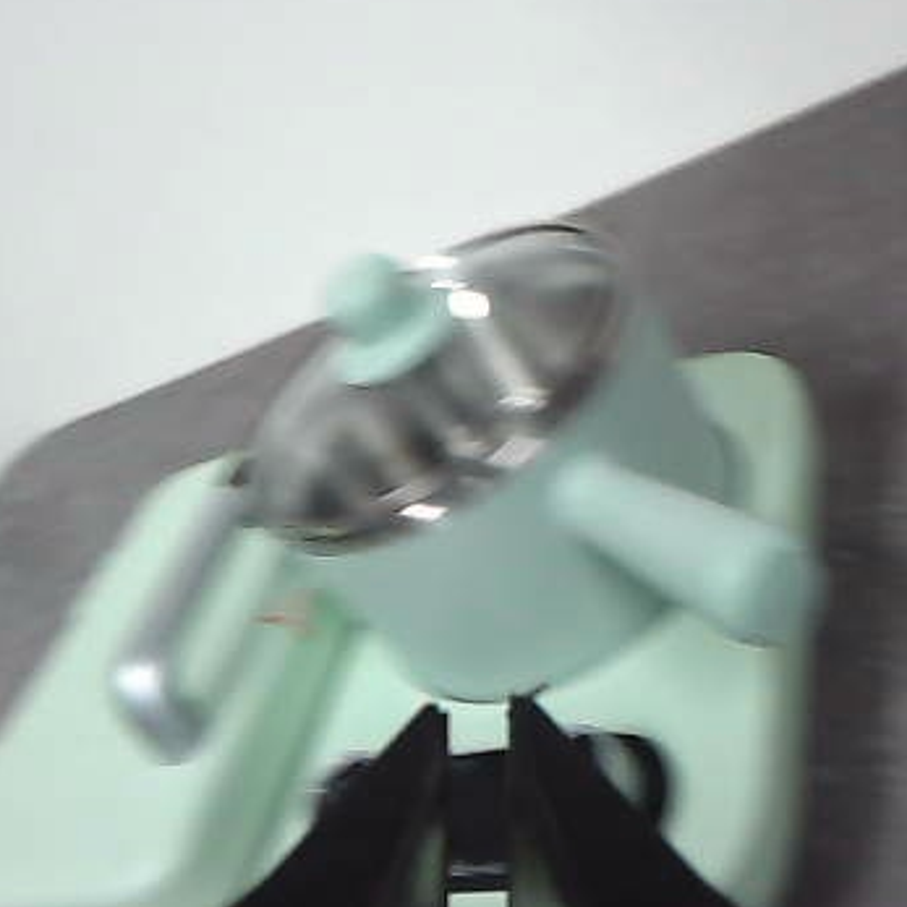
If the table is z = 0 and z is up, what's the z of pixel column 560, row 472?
124mm.
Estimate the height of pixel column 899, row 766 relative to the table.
0mm.
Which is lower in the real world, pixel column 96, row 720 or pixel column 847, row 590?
Pixel column 847, row 590.
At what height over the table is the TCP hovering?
231mm.
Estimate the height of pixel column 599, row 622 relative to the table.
71mm.
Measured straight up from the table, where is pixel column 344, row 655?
56mm.
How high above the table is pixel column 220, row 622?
100mm.
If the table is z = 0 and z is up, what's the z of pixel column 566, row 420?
135mm.
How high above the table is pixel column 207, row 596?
111mm.
